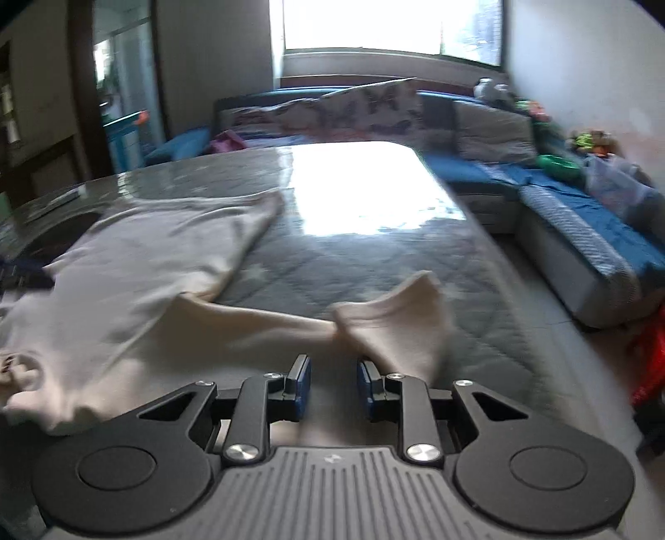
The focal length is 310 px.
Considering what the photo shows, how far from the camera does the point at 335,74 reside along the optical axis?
2075 mm

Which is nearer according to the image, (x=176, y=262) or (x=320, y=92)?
(x=176, y=262)

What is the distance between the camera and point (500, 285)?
0.230 m

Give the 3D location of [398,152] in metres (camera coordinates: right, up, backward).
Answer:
(0.121, 0.251, -0.526)

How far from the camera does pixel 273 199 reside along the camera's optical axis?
34.4 cm

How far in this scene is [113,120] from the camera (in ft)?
7.832

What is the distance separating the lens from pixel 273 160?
1.615ft

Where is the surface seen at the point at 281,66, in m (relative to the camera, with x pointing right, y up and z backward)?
(-0.406, 1.710, -1.916)

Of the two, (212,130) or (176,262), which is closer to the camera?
(176,262)

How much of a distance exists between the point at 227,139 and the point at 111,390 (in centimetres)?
160.9

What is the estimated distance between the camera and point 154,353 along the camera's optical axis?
0.175 meters

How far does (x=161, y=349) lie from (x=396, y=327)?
0.150 meters

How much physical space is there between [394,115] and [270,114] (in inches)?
29.01

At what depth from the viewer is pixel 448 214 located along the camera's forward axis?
0.327 meters

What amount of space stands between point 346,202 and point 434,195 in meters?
0.117

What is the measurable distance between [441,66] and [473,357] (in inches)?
111.73

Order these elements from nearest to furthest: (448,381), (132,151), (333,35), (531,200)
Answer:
(448,381)
(531,200)
(333,35)
(132,151)

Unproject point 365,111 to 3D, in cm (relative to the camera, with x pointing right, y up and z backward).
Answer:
(19.0, 103.2, -160.0)

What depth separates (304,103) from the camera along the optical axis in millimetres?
1585

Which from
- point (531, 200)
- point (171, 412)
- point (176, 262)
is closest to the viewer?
point (171, 412)

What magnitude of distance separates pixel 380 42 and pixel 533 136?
1.487 metres

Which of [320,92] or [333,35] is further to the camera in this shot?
[333,35]

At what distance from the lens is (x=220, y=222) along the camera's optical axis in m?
0.314
